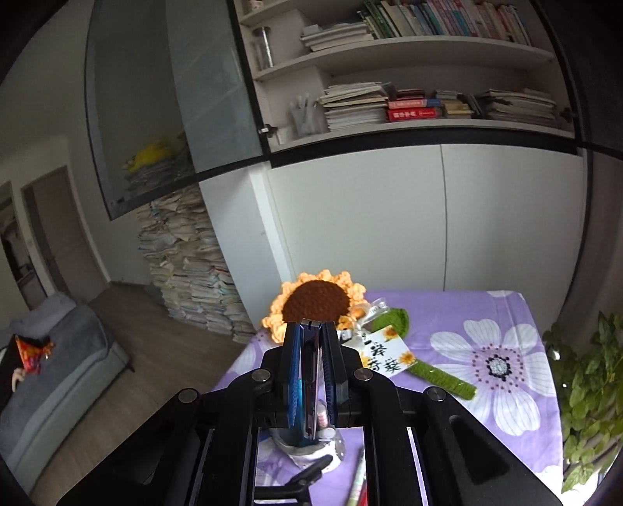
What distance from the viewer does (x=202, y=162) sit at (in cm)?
48.6

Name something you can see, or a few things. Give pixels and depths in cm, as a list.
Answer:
- holder (308,448): 18.0 cm
- green stem (440,374): 28.6 cm
- card (384,350): 34.8 cm
- thin metal strip (310,370): 11.6 cm

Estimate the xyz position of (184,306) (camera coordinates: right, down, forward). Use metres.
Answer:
(-0.810, 0.258, 1.400)

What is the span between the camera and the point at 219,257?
1.020m

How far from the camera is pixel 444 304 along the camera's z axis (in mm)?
441

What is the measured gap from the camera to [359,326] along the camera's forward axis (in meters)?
0.382

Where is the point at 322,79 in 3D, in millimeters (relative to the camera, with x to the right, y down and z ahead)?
(41, -599, 597)

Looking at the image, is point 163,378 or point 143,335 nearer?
point 163,378

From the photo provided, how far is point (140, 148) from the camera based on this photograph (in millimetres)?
345

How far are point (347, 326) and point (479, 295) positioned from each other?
0.310 meters

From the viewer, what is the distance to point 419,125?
498mm

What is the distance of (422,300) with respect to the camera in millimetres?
470

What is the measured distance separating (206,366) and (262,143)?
1.101m

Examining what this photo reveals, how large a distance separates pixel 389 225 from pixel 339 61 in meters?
0.558

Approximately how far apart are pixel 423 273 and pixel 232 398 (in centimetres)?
72.5

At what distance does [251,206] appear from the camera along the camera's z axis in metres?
0.719

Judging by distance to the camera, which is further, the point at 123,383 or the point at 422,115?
the point at 123,383

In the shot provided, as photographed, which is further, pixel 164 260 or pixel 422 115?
pixel 164 260
